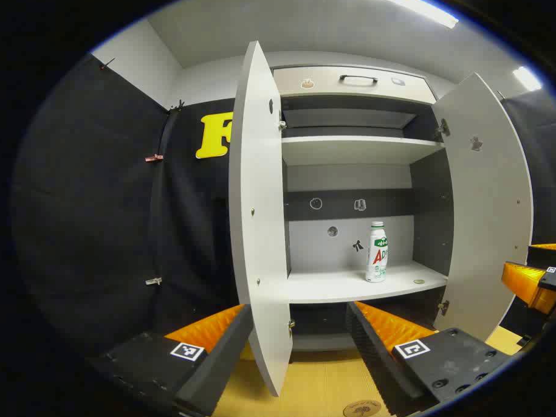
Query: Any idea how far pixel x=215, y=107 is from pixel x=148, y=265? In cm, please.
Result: Approximately 105.1 centimetres
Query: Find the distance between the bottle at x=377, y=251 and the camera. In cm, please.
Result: Approximately 49.1 centimetres
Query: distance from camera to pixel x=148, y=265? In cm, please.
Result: Approximately 77.9 centimetres
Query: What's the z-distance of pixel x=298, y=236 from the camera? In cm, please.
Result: Approximately 69.9 centimetres
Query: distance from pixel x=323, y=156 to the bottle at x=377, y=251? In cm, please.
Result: Approximately 37.6 centimetres
